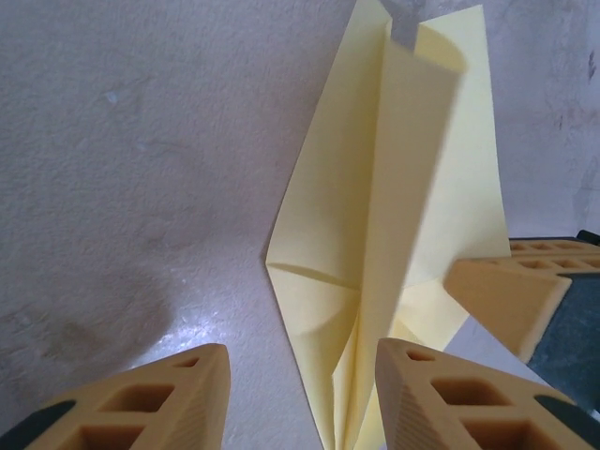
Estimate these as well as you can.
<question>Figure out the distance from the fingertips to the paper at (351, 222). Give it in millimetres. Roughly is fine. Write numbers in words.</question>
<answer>sixty millimetres</answer>
